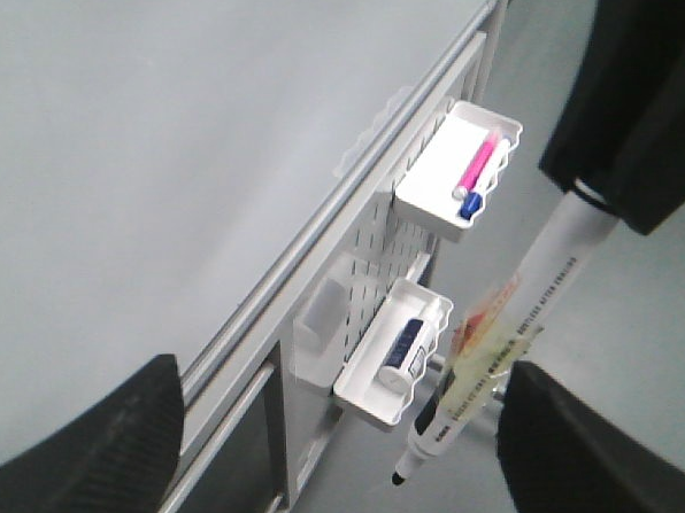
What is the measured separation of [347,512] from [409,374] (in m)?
0.46

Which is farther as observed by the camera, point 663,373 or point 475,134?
point 663,373

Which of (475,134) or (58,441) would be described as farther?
(475,134)

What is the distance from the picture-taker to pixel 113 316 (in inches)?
8.57

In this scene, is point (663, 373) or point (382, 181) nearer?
point (382, 181)

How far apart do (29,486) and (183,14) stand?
0.17 m

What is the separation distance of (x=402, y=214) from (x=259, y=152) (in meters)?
0.28

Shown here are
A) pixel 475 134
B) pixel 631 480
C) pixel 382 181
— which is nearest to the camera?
pixel 631 480

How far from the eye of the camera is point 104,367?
0.23 m

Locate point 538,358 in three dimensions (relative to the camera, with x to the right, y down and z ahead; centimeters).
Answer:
(40.9, 21.3, 119.4)

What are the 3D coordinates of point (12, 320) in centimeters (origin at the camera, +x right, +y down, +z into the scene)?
(-10.0, 1.9, 17.5)

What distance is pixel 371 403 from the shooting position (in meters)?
0.68

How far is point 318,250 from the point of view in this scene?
411mm

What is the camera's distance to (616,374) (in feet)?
3.87

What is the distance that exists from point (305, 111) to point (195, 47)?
0.10 m

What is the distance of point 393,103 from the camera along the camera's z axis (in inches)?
16.51

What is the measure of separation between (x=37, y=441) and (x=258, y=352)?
0.17 meters

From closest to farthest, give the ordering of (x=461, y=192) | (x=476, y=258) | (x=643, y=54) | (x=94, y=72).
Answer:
(x=643, y=54)
(x=94, y=72)
(x=461, y=192)
(x=476, y=258)

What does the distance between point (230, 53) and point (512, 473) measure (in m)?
0.18

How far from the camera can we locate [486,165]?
1.808 feet

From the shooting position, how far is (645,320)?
4.157ft

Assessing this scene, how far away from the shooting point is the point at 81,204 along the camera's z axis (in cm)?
18.2

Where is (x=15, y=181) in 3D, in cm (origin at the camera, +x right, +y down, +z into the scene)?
(-9.0, -2.1, 15.7)
